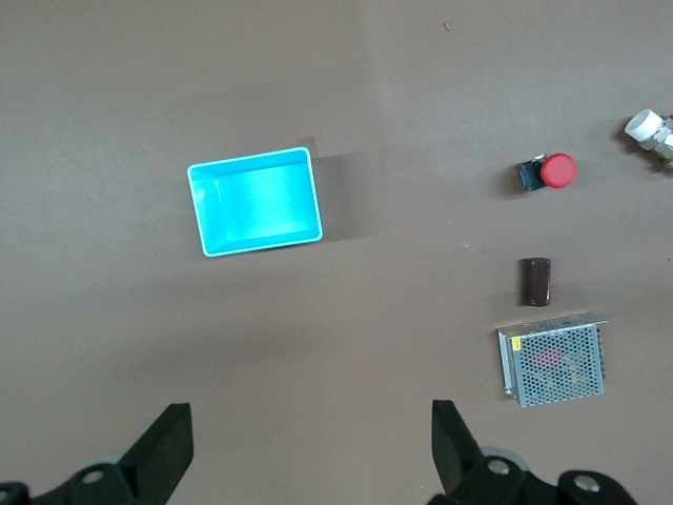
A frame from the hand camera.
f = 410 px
- Please report the distance between the fingertips and the red button. In cm, please.
- 41.8 centimeters
